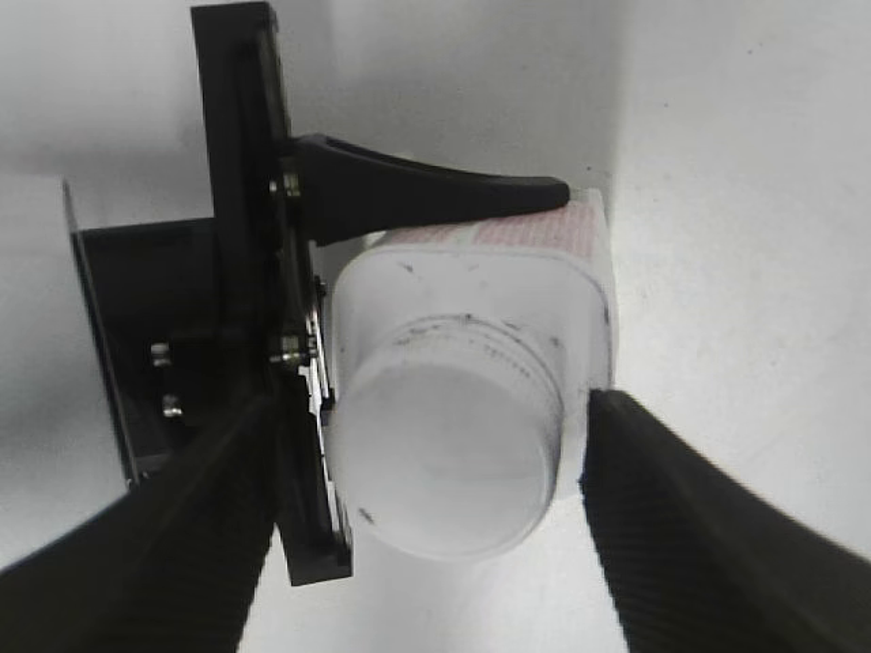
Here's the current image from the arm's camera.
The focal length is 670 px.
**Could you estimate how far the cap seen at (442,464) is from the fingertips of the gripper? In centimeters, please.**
Estimated at 1.4 cm.

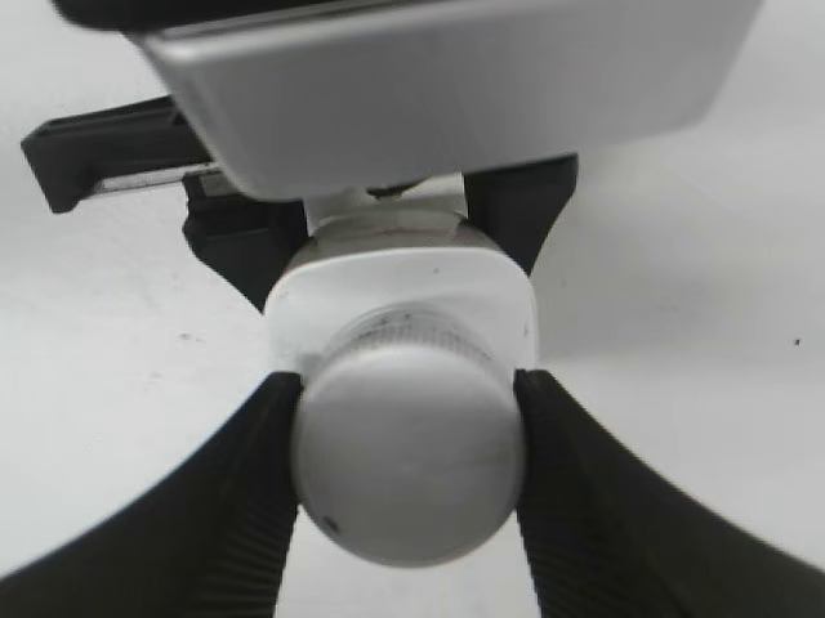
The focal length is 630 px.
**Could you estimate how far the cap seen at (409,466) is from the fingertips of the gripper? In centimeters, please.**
Estimated at 2.2 cm.

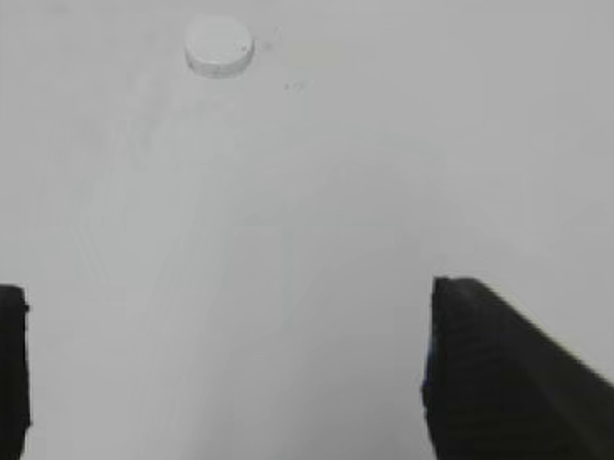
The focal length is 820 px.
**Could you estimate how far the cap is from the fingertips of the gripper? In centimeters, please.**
Estimated at 34.6 cm.

